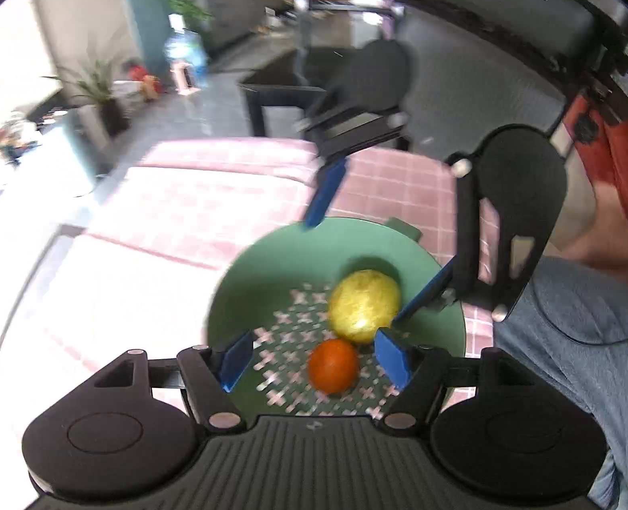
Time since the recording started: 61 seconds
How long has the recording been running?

It has been running for 61 seconds.

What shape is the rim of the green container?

Round, like a circle.

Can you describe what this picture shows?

Black grippers with blue tips reach toward a green colander holding a yellow fruit and an orange one, while someone in jeans sits to the right.

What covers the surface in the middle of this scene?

It is covered with a pink checked cloth.

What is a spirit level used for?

It is used to check whether a surface is perfectly horizontal or vertical.

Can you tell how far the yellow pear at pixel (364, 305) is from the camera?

approximately 20.5 cm

